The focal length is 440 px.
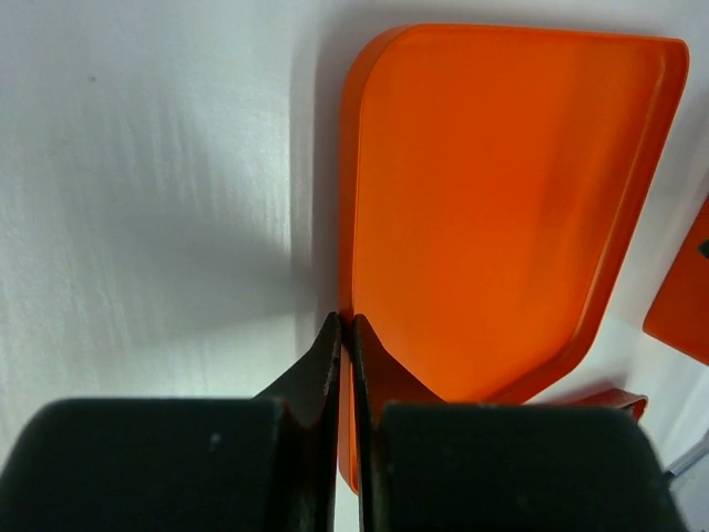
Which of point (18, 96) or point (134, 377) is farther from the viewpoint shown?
point (134, 377)

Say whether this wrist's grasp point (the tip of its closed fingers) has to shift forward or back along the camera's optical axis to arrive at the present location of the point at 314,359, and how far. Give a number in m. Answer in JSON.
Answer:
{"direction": "back", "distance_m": 0.048}

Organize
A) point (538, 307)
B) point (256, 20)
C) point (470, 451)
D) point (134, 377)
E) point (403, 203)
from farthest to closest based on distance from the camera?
point (538, 307)
point (403, 203)
point (134, 377)
point (256, 20)
point (470, 451)

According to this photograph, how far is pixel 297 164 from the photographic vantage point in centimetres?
13.0

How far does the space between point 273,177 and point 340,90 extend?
32 millimetres

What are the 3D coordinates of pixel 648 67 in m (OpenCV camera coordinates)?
(0.138, -0.095, 0.203)

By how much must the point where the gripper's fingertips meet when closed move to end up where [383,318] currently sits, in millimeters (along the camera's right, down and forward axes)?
(15, 2, 24)

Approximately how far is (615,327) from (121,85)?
343 mm

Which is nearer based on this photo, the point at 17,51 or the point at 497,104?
the point at 17,51

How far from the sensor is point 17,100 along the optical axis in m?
0.09

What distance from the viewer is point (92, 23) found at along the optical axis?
92 mm

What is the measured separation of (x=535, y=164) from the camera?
186 mm

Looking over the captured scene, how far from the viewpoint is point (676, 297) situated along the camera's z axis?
321 mm

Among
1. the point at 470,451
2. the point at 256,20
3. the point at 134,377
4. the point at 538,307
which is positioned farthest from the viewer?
the point at 538,307

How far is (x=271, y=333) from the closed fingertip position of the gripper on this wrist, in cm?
2.6

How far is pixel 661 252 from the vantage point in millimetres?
307

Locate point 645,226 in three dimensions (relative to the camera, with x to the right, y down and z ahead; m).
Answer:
(0.185, -0.027, 0.275)

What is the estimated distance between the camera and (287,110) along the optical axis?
0.12m

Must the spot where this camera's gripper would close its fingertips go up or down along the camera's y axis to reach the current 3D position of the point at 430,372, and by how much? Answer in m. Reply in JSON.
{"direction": "down", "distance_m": 0.032}

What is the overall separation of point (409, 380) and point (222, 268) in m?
0.07

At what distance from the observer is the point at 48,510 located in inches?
1.16

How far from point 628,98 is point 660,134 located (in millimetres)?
37

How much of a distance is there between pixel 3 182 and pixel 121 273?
3.3cm

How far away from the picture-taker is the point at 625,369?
0.37 meters

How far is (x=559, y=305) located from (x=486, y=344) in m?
0.06

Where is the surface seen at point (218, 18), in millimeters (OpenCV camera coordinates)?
(-33, -60, 103)

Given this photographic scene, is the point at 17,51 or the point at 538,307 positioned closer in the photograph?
the point at 17,51
